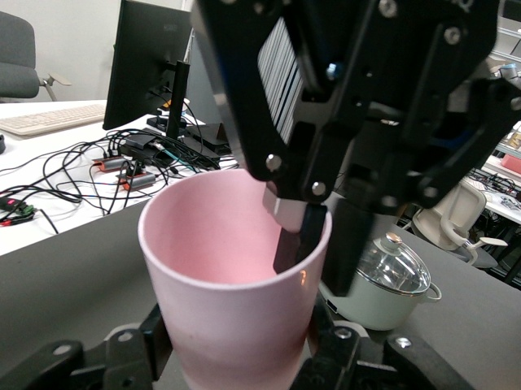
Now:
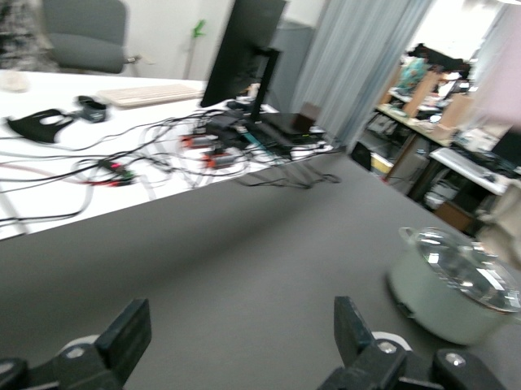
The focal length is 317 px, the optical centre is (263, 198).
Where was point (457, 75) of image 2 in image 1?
hidden
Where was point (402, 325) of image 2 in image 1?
hidden
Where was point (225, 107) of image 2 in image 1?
[143, 125]
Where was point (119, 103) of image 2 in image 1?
[18, 132]
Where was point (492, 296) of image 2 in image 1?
[406, 281]
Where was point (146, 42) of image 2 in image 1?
[61, 62]
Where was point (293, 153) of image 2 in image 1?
[221, 164]
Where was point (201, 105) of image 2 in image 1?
[104, 127]
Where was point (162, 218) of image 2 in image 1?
[66, 254]
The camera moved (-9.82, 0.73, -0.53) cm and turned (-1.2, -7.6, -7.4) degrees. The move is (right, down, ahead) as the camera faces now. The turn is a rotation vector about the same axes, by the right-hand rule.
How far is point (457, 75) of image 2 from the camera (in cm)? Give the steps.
In image 1: hidden, so can't triangulate
Estimated depth ≈ 241.2 cm
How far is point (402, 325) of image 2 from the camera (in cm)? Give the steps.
In image 1: hidden, so can't triangulate
Estimated depth ≈ 66.7 cm
